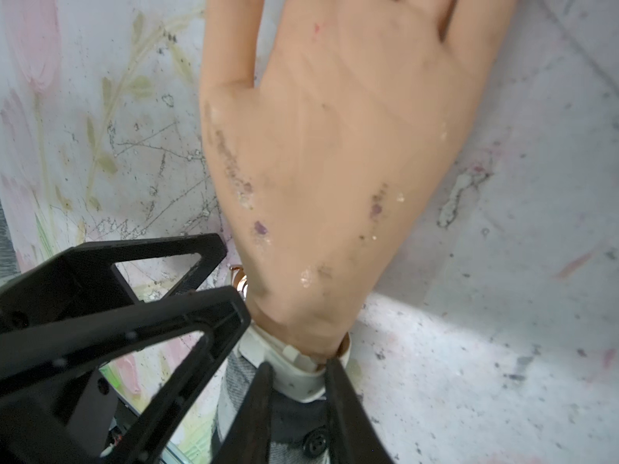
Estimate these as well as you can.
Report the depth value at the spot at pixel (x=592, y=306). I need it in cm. The distance from the camera to the spot at pixel (x=592, y=306) is 8.9 centimetres.
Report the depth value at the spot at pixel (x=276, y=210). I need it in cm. The distance from the camera to the spot at pixel (x=276, y=210) is 8.2 centimetres.
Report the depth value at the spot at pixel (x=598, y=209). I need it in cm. The distance from the camera to the spot at pixel (x=598, y=209) is 8.3 centimetres.
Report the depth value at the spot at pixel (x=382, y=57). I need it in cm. The distance from the camera to the spot at pixel (x=382, y=57) is 7.1 centimetres.
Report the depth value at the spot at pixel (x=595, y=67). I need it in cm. The distance from the camera to the spot at pixel (x=595, y=67) is 7.5 centimetres.
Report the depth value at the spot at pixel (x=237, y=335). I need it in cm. The distance from the camera to the spot at pixel (x=237, y=335) is 8.6 centimetres.
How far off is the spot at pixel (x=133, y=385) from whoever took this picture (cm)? In this image, the depth of the spot at pixel (x=133, y=385) is roughly 29.0 centimetres.
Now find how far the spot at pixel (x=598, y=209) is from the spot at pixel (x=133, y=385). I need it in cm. As the crow flies, the spot at pixel (x=133, y=385) to the spot at pixel (x=598, y=209) is 39.4 centimetres.
